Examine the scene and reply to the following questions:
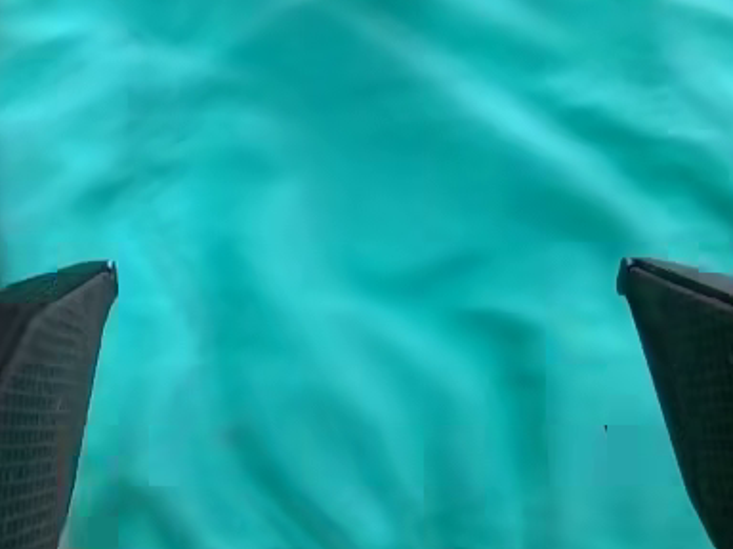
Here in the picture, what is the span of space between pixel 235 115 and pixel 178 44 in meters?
0.031

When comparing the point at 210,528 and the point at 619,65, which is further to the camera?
the point at 619,65

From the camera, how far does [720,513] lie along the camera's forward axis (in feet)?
0.286

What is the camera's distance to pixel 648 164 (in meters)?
0.256

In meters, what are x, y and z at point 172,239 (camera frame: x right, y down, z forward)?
(-0.048, -0.009, 0.182)

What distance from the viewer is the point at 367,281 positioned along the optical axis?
0.194m

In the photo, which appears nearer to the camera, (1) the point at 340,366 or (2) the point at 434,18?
(1) the point at 340,366

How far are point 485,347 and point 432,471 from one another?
1.42 inches

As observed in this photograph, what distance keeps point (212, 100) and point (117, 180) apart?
0.040m

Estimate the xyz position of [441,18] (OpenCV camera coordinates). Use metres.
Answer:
(0.026, -0.088, 0.256)

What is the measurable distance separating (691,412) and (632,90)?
20.1 centimetres

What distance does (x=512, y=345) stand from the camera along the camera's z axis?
19.4 centimetres

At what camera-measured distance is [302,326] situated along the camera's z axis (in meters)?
0.176

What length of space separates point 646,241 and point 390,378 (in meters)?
0.104

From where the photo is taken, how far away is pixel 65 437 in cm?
8.4

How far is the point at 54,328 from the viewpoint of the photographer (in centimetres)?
7.9

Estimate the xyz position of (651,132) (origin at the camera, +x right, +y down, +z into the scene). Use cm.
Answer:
(9.5, -4.8, 25.9)

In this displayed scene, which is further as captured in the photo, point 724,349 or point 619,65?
point 619,65

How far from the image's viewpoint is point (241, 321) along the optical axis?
6.87 inches

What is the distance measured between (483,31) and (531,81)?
0.079 ft

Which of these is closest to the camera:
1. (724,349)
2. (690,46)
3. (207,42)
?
(724,349)

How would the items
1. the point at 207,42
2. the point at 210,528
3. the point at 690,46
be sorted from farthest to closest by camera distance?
the point at 690,46 → the point at 207,42 → the point at 210,528

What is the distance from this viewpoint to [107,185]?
0.183m
